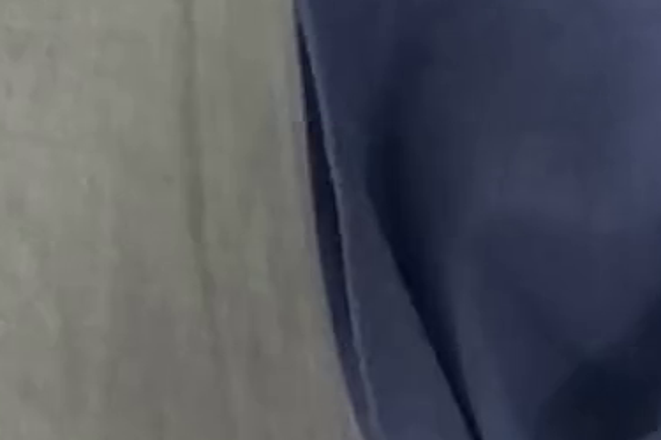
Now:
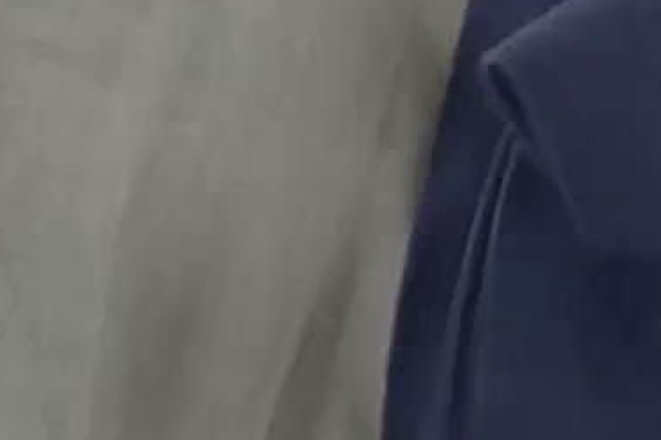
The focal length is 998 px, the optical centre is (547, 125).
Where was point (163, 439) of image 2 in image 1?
out of view
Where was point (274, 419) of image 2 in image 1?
out of view
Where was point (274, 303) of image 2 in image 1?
out of view
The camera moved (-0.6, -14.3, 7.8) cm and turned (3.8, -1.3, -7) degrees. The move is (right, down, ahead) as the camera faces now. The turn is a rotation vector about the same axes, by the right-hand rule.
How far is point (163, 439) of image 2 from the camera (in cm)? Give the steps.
Match in image 1: out of view, so can't triangulate
Estimated depth ≈ 11.5 cm
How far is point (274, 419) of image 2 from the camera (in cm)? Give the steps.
Match in image 1: out of view, so can't triangulate
Estimated depth ≈ 11.8 cm
